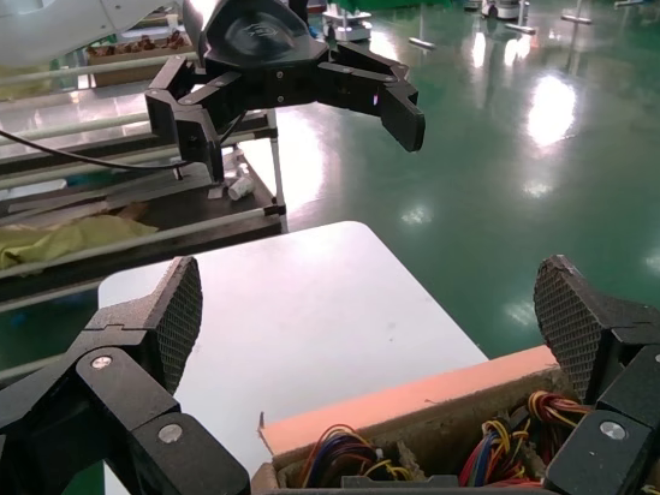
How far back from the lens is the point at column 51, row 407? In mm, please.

94 mm

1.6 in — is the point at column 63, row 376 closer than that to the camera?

no

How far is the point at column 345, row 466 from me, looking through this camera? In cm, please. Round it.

37 cm

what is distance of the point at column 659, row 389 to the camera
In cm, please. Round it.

9 cm

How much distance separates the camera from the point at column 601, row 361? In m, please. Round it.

0.11 m

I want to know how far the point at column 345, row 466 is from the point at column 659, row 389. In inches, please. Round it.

12 in

